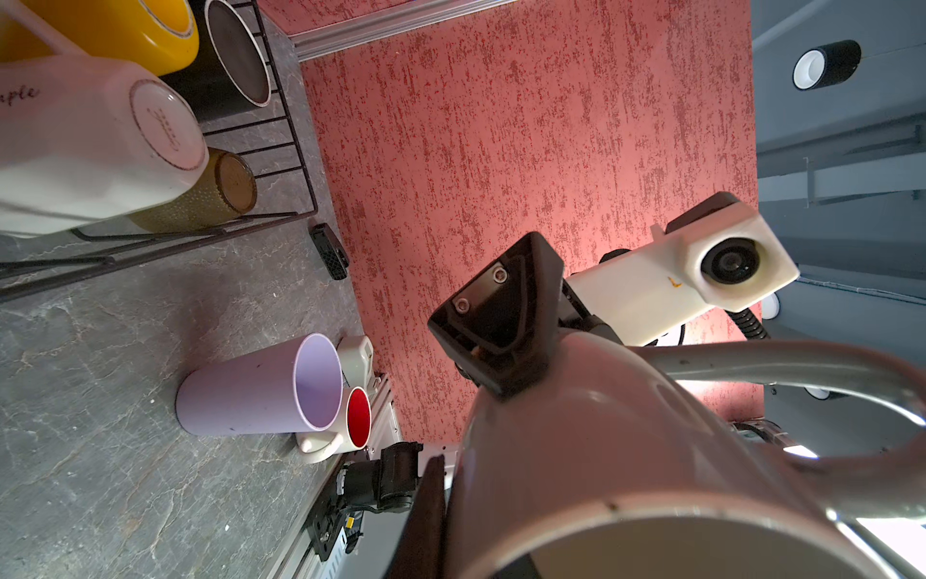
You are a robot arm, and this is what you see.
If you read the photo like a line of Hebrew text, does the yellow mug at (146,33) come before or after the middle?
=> After
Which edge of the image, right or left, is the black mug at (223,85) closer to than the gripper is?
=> Left
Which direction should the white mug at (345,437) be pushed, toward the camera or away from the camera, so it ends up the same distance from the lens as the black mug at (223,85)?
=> Toward the camera
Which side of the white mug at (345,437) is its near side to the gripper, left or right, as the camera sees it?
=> Right
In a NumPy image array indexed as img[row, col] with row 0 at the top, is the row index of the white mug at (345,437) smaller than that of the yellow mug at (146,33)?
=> No
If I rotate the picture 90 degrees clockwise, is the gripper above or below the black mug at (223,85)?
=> Below
